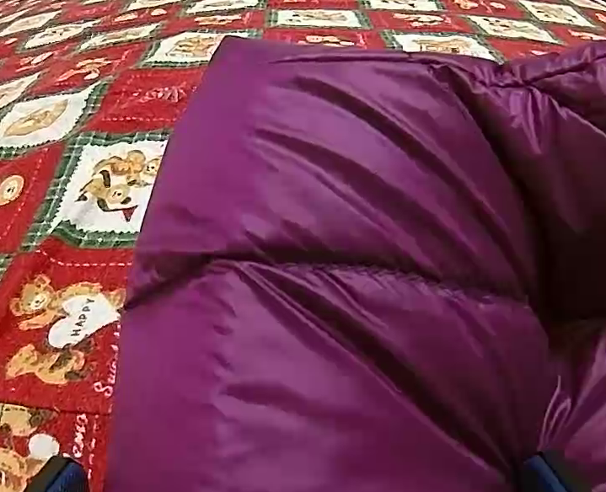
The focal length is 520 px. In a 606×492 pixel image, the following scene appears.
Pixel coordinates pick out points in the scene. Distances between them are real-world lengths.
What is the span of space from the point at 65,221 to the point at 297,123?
6.02 inches

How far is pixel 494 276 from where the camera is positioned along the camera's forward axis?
101 millimetres

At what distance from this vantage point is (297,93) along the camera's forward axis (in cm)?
11.0

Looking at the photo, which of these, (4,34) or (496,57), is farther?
(4,34)

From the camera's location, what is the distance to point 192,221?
0.101 metres

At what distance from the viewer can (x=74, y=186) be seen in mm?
248

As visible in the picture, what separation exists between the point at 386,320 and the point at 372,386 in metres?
0.012

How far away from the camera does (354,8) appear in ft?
1.631

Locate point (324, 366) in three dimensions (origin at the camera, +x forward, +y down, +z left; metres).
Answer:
(0.086, 0.020, -0.004)

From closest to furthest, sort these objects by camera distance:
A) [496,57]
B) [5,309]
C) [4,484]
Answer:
1. [4,484]
2. [5,309]
3. [496,57]

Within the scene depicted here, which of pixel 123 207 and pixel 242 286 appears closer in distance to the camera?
pixel 242 286

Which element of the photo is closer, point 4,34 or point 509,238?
point 509,238

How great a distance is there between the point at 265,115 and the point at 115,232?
5.36 inches

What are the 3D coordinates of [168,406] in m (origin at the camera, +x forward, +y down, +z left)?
(0.083, 0.027, 0.023)

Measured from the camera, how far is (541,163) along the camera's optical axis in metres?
0.103

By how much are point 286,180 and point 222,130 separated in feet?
0.071

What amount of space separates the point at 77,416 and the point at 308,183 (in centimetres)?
10.6

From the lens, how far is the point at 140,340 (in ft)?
0.301

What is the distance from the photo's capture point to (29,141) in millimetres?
291

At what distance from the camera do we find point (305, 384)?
0.274 feet

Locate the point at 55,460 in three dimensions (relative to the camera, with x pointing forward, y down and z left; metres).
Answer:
(0.096, 0.045, 0.054)

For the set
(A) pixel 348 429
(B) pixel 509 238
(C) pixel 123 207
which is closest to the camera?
(A) pixel 348 429

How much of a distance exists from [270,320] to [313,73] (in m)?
0.056
